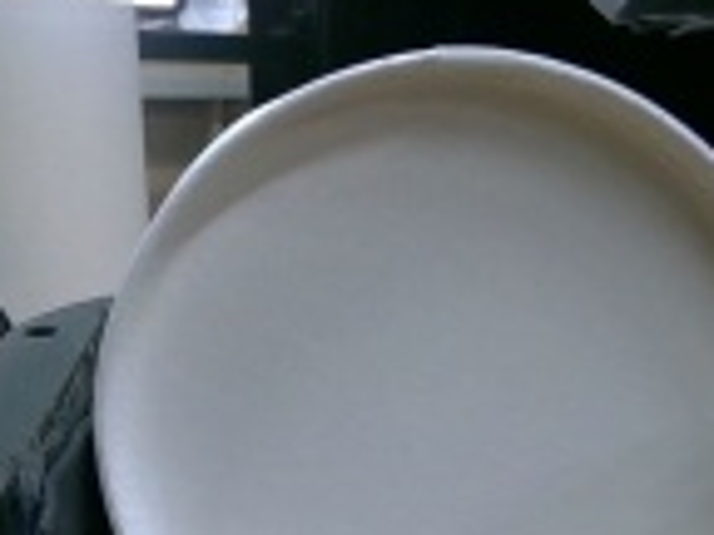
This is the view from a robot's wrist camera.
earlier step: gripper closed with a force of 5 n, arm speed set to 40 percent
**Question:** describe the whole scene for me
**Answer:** a pale, round paper-like cup is right up close to the camera and takes up most of the view, with its open rim facing us. dark gripper parts show at the left edge and top right. behind it there's a whitish surface on the left and a mostly black, blurry background.

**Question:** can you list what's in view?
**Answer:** there's a pale round cup, dark gripper parts at the edges, a whitish upright surface on the left, and a blurry dark background.

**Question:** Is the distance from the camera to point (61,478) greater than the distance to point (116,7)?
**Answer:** No.

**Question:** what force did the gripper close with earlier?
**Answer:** the gripper closed with a force of 5 n.

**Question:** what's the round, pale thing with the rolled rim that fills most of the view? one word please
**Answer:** cup

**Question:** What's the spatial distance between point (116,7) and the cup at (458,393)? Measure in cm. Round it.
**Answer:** As the crow flies, point (116,7) to the cup at (458,393) is 21cm.

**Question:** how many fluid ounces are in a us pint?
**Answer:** there are 16 us fluid ounces in a us pint.

